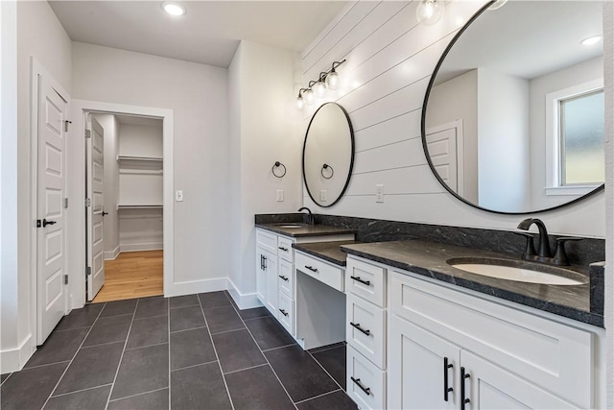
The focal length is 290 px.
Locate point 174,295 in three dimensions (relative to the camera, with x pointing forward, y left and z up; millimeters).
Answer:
(3197, 1457, -989)

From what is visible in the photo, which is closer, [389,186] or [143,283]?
[389,186]

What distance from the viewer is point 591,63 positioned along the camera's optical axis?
41.7 inches

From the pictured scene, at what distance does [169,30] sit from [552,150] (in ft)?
10.0

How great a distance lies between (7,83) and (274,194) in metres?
2.05

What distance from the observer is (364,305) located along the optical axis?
1360mm

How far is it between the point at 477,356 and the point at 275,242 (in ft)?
5.62

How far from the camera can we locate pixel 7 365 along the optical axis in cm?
179

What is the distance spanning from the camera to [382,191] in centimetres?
203

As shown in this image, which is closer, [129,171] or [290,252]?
[290,252]

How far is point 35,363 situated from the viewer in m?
1.89

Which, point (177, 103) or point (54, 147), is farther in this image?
point (177, 103)

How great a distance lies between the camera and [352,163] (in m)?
2.35

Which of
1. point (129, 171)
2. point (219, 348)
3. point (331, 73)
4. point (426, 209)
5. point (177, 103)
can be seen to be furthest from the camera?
point (129, 171)

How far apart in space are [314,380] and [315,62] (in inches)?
106

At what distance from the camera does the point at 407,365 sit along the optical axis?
1.14m

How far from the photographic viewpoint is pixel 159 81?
3.21m

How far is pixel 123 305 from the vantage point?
2906 mm

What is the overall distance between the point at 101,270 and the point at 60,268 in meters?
0.92

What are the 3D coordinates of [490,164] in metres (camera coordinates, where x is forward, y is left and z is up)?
(1.37, -0.86, 0.19)

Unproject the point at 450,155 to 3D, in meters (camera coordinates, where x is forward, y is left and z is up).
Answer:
(1.55, -0.76, 0.26)

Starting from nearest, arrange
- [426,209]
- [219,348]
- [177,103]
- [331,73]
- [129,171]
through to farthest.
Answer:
[426,209], [219,348], [331,73], [177,103], [129,171]

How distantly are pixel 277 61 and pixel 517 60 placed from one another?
91.1 inches
